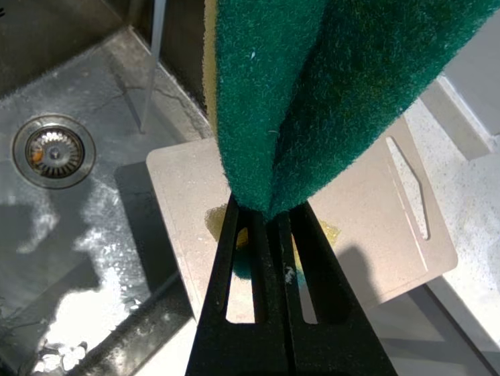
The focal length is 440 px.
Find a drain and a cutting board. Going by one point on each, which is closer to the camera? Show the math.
Drain: at (53, 145), depth ≈ 64.6 cm
Cutting board: at (393, 247), depth ≈ 56.6 cm
Comparison: 56.6 < 64.6
Closer: cutting board
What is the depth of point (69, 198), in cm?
63.6
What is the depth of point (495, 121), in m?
0.57
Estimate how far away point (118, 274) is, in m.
0.63
